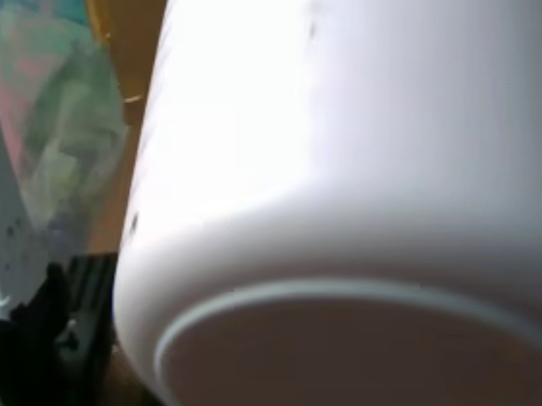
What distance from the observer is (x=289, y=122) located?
0.208ft

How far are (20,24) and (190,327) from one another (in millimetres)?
1010

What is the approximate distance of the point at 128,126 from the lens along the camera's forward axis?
105.2cm

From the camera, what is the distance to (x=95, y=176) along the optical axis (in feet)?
3.626

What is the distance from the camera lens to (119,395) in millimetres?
602

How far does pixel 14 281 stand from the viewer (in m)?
0.479

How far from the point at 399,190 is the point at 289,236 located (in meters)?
0.011

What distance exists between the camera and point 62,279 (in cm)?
55.6

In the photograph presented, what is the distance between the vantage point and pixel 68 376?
0.590m

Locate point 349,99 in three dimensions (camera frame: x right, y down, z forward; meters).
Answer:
(0.008, -0.011, 0.064)

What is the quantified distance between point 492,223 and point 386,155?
1.1cm

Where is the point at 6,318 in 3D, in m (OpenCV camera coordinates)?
(-0.203, 0.088, 0.479)

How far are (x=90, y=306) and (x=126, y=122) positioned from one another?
45.3 cm

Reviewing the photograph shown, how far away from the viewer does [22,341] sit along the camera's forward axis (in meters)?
0.505

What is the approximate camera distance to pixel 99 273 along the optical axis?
2.360 ft

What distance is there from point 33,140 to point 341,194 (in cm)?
110.5

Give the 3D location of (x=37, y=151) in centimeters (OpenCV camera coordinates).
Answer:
(-41.5, -9.1, 108.6)

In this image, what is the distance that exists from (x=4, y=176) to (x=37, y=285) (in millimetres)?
109
